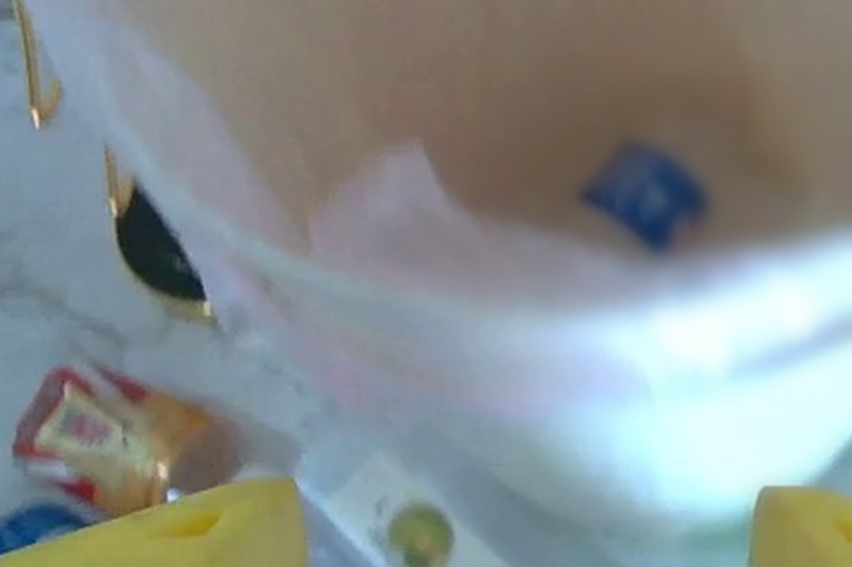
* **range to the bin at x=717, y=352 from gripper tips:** 8.2 cm.
